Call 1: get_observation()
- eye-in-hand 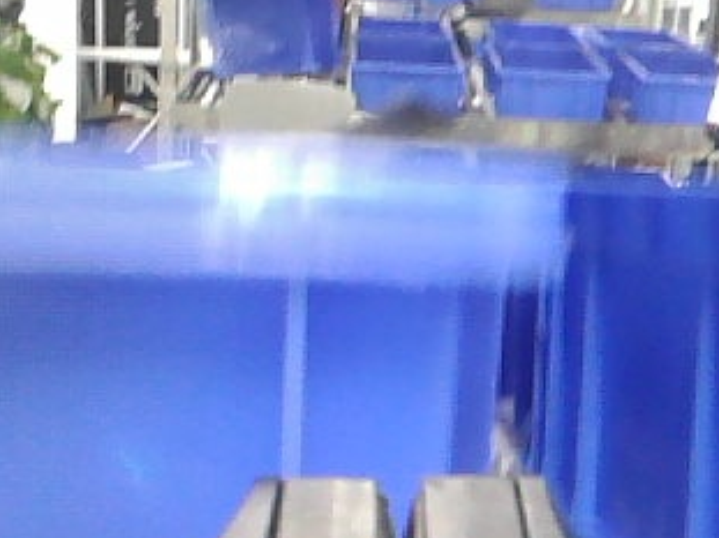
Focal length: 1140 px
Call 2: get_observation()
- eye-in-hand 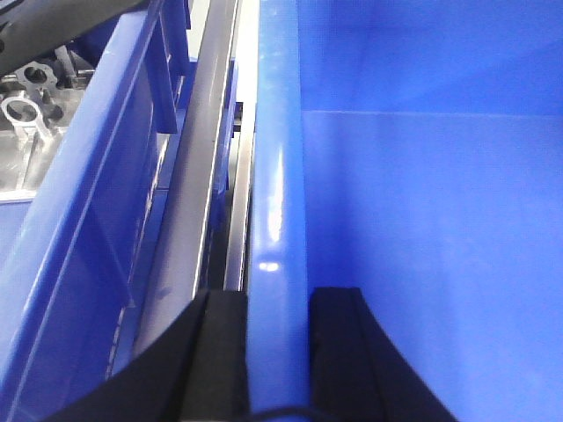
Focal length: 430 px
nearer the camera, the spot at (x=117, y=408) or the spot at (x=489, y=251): The spot at (x=117, y=408)
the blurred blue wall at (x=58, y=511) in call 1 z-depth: 23.9 cm
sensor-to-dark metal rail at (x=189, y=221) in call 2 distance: 34.6 cm
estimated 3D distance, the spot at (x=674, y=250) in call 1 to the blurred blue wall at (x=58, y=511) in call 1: 24.6 cm
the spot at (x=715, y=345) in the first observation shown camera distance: 36.6 cm
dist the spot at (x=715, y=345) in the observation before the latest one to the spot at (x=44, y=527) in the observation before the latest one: 22.1 cm
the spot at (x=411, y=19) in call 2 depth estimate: 26.9 cm
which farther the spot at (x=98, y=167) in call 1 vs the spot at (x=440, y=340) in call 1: The spot at (x=440, y=340) in call 1
